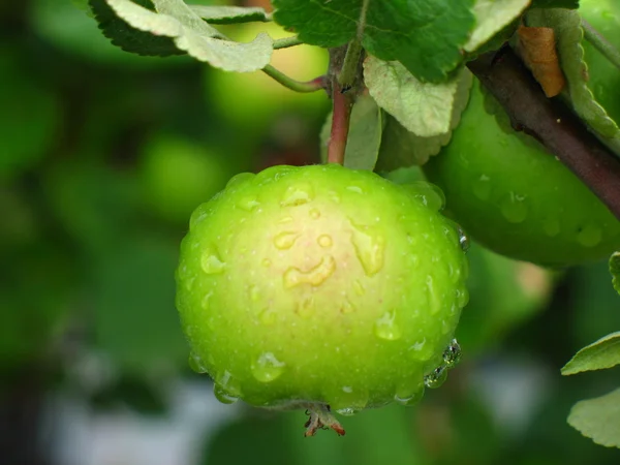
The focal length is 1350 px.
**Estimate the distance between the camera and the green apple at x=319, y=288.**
282 mm

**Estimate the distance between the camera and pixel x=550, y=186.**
343 mm

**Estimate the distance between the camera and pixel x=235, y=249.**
289 mm

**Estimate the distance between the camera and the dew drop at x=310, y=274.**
283 mm

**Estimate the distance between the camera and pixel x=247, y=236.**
289 mm

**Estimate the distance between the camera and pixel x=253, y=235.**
289 mm

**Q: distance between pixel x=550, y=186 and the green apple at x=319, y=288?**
88 mm

